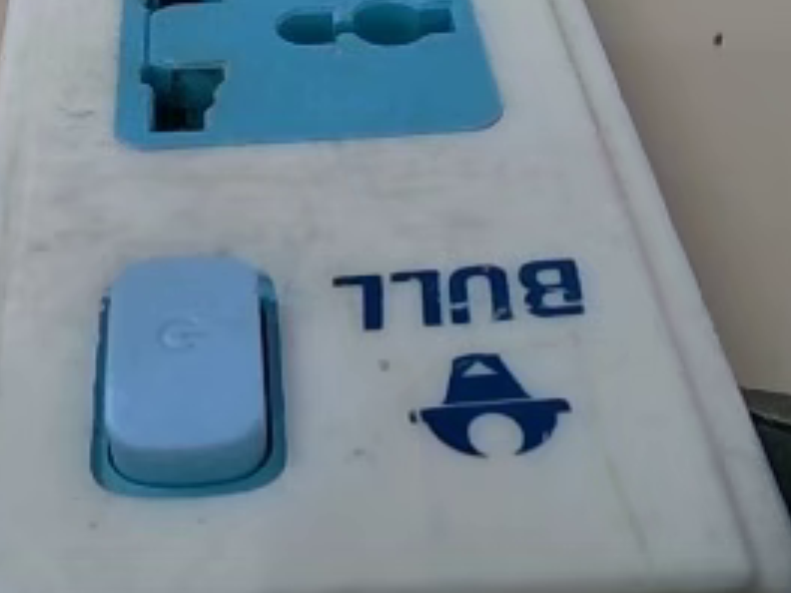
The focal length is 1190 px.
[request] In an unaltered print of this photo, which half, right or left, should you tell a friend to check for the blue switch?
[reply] left
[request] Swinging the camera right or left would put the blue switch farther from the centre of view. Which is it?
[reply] right
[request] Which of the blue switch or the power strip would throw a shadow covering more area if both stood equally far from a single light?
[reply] the power strip
